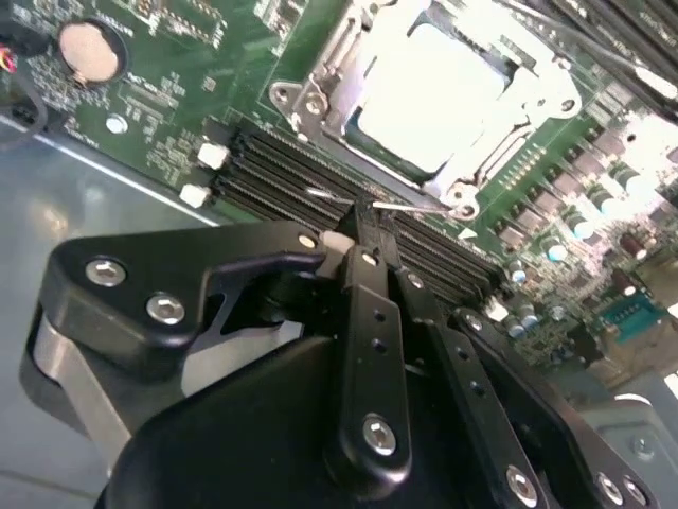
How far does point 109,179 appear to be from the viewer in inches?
6.84

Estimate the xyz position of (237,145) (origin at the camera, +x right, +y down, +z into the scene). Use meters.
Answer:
(-0.038, -0.040, 0.159)

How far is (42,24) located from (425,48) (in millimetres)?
136

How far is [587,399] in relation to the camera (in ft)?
0.699

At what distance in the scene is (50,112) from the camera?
16.6 centimetres

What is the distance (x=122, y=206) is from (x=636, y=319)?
246mm

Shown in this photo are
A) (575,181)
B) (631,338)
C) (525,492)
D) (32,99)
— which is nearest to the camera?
(525,492)

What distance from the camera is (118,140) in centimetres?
17.4

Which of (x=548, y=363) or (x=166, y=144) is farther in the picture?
(x=548, y=363)

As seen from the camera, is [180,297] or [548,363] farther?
[548,363]

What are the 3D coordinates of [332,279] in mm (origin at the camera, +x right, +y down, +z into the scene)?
(-1, 7, 113)

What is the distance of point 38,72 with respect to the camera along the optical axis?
0.159 metres

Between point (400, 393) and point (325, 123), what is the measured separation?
115 millimetres

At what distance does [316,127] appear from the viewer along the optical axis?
0.539 feet

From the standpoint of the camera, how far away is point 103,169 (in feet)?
0.573

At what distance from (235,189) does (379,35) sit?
0.276 feet

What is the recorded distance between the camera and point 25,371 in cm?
7.7
